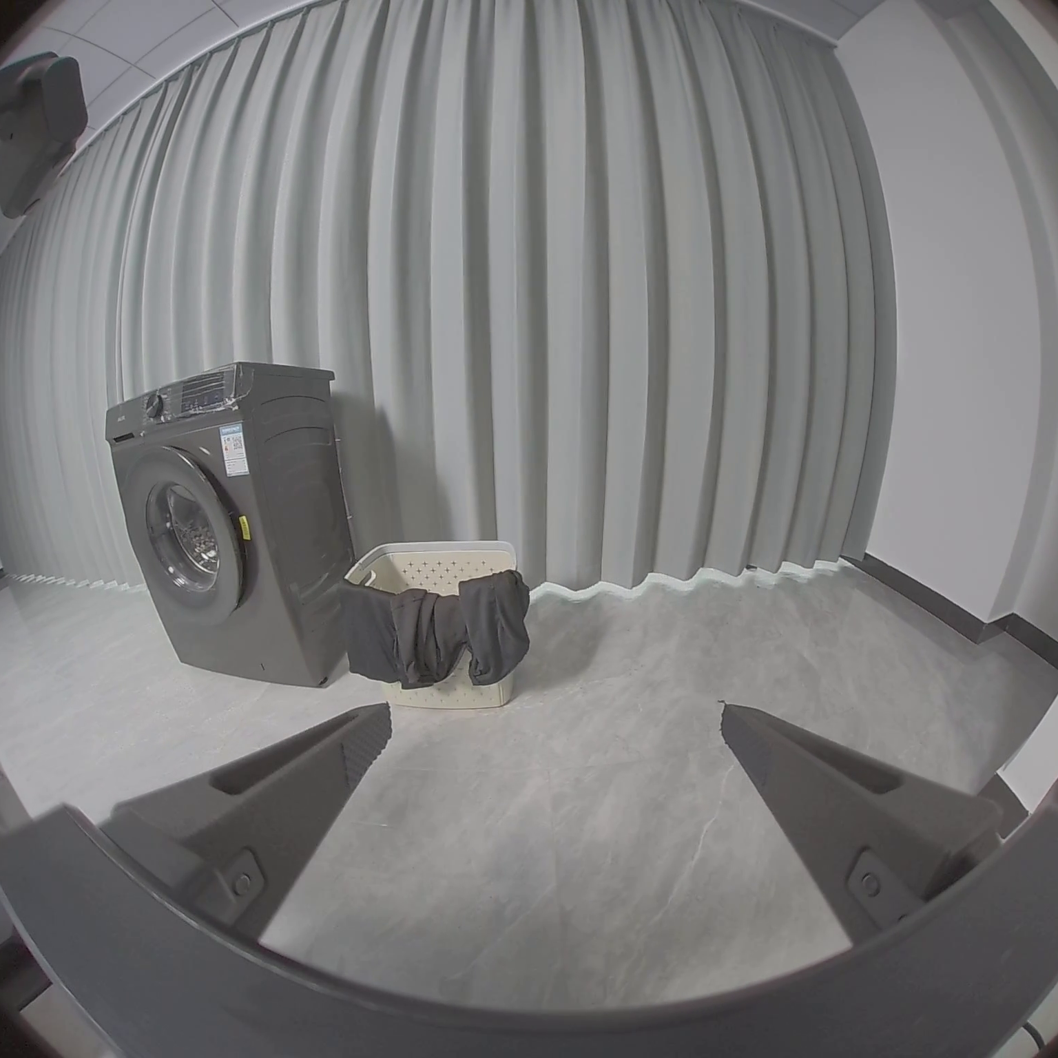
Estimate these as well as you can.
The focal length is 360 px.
* **the washing machine at (228, 468) depth (from camera):** 62.0 centimetres.
* **the laundry basket at (393, 567) depth (from camera):** 92.7 centimetres.
* **the dark garment at (494, 604) depth (from camera):** 68.0 centimetres.
* **the dark garment at (494, 604) - width:** 11.5 centimetres.
* **the washing machine at (228, 468) distance from the dark garment at (494, 604):** 66.5 centimetres.
